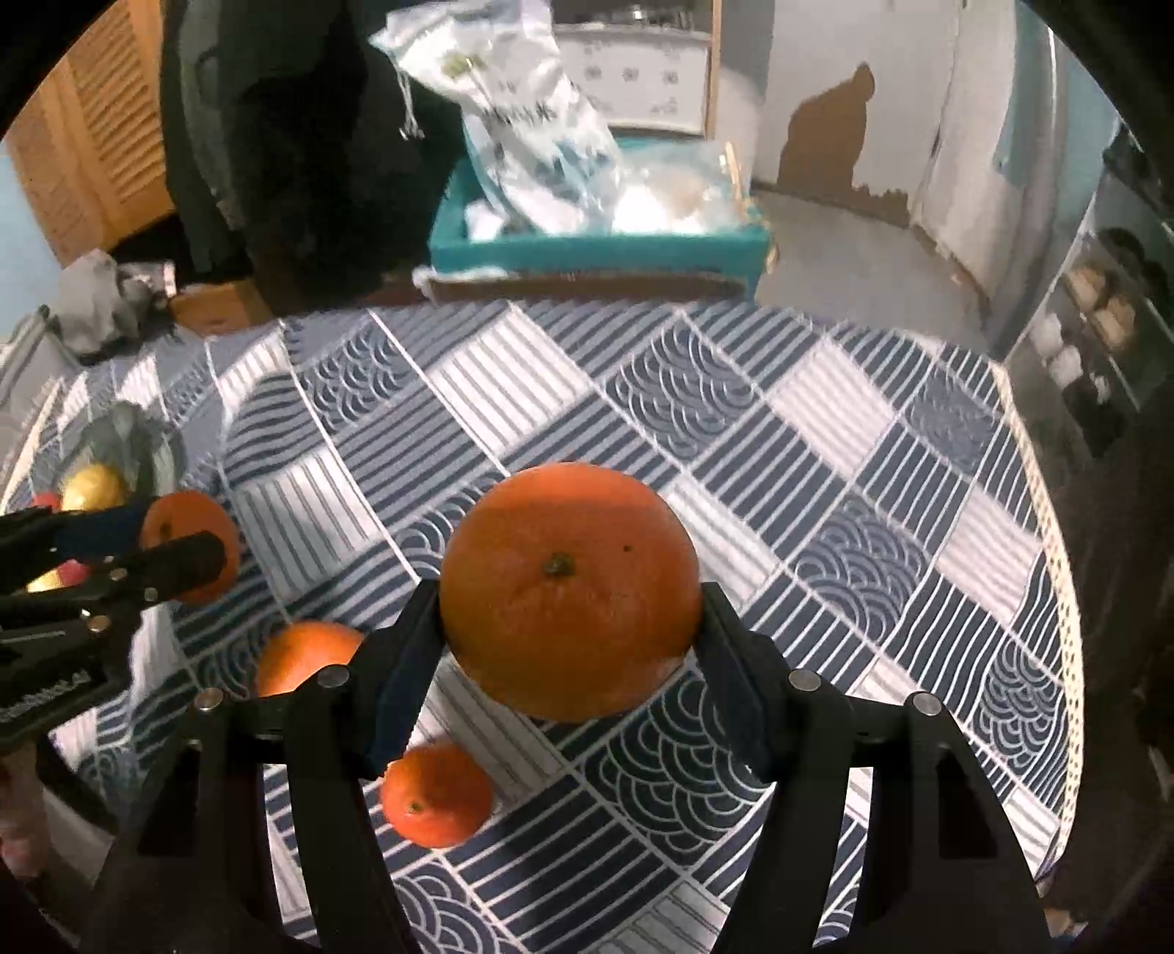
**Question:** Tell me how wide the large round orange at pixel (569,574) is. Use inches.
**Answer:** 2.4 in

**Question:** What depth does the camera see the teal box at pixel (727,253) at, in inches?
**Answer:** 15.6 in

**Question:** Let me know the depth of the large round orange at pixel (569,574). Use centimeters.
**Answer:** 9.4 cm

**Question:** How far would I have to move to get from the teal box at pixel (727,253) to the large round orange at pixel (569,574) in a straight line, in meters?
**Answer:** 0.420 m

